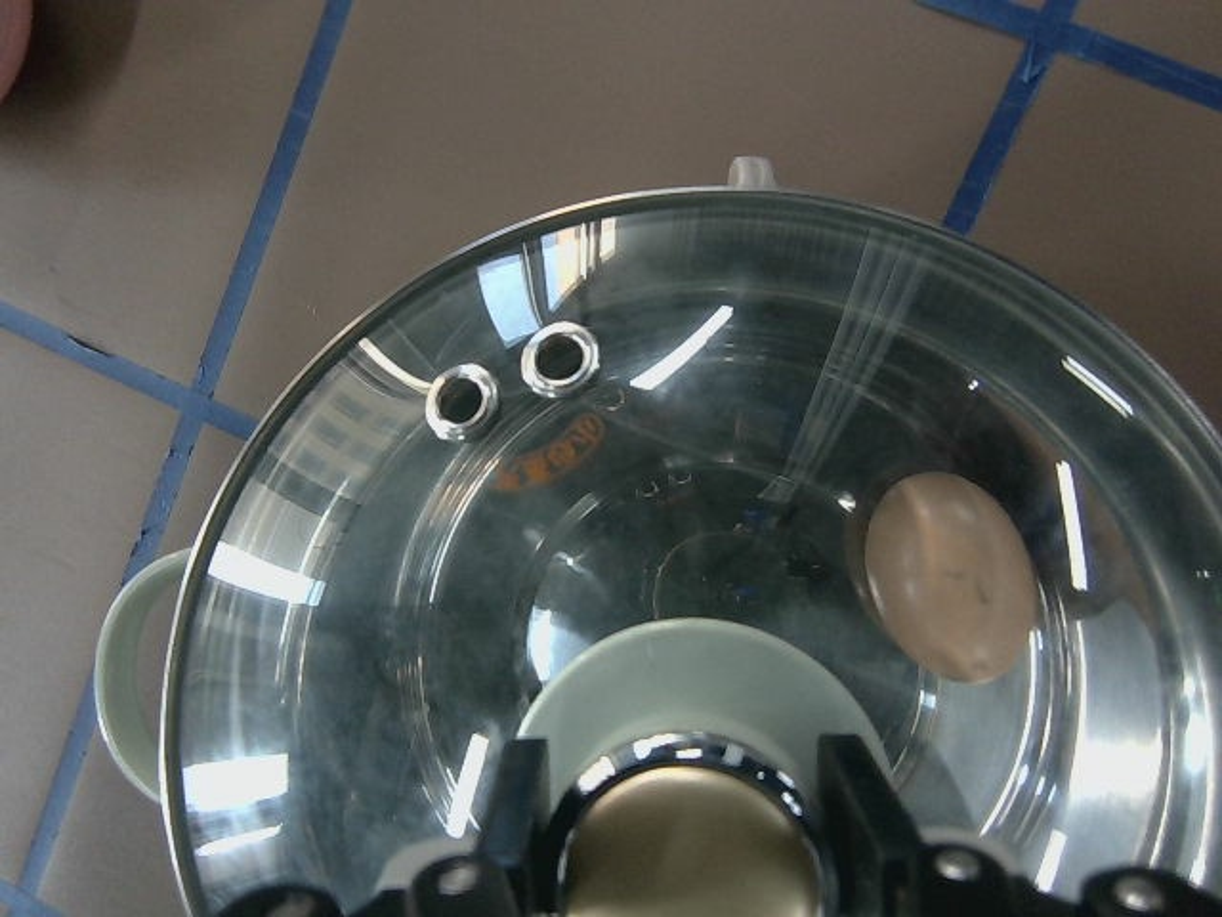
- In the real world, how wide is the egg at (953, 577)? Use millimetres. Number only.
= 46
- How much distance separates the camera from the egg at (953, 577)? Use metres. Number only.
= 0.232
